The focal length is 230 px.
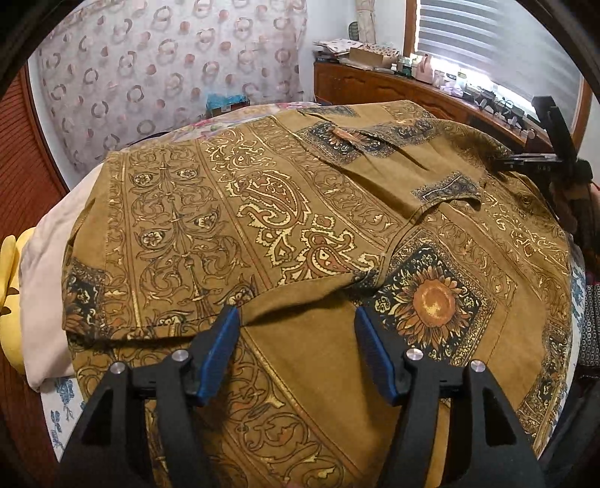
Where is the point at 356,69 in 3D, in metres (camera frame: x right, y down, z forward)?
(0.447, -1.390, 1.331)

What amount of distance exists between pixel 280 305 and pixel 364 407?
0.230ft

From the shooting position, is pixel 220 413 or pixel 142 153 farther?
pixel 142 153

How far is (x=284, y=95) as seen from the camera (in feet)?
5.75

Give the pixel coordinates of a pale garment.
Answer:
(48,263)

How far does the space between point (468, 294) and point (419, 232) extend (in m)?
0.06

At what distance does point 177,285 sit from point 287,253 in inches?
2.81

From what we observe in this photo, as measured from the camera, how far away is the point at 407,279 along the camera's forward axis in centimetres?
13.0

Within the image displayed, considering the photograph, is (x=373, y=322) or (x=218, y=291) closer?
(x=373, y=322)

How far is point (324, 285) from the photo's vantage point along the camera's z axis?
0.410 feet

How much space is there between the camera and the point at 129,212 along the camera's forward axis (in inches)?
6.25

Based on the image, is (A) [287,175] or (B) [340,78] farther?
(B) [340,78]

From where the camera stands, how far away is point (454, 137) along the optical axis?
244 mm

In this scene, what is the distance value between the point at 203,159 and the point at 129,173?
0.284 ft

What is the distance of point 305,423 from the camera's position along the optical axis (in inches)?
3.35

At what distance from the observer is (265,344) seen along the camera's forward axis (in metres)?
0.11

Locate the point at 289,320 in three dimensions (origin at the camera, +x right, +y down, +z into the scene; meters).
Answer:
(-0.005, 0.037, 0.119)

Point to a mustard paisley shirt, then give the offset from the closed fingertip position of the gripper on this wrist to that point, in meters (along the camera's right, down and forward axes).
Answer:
[300,210], offset (0.002, -0.064, 0.036)

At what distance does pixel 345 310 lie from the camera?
122 millimetres
